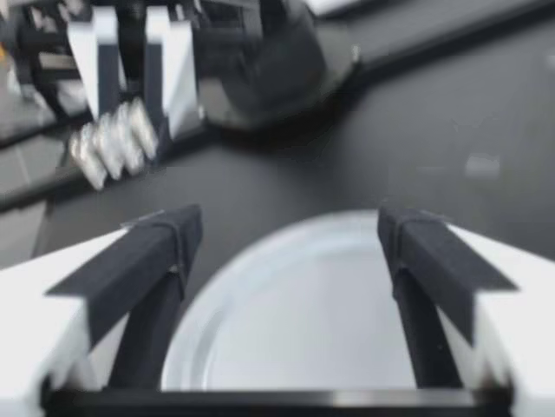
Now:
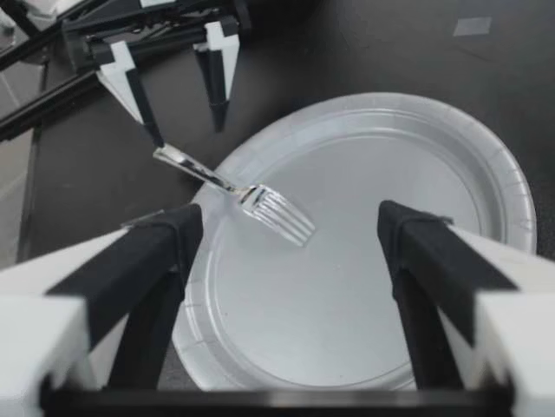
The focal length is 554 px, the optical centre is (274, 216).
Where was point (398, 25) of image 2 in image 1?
[412, 155]
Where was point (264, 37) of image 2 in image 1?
[284, 147]
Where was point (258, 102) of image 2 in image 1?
[272, 209]
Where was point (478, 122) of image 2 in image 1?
hidden
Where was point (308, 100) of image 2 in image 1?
[321, 214]
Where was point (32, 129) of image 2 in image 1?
[44, 201]
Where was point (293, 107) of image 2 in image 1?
[306, 218]
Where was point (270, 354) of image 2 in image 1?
out of view
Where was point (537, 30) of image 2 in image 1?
[543, 179]
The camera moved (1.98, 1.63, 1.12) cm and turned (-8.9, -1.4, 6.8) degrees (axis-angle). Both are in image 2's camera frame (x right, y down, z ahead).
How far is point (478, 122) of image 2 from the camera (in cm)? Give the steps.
Match in image 1: hidden, so can't triangulate
Depth by eye ≈ 37.3 cm
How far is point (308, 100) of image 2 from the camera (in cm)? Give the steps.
Match in image 1: (321, 214)
Lens distortion: small
Corrected for the turn = (321, 214) rotated by (8.9, 1.4, -6.8) degrees = (330, 121)
Shift in x = 330 − 308 = 22 px
Pixels from centre = 330 − 274 = 56 px
Depth = (focal length × move right − pixels from centre × move ahead) / shift = (554 × 1.98 − 56 × 1.12) / 22 = (1096.92 − 62.72) / 22 = 1034.2 / 22 = 47.0 cm
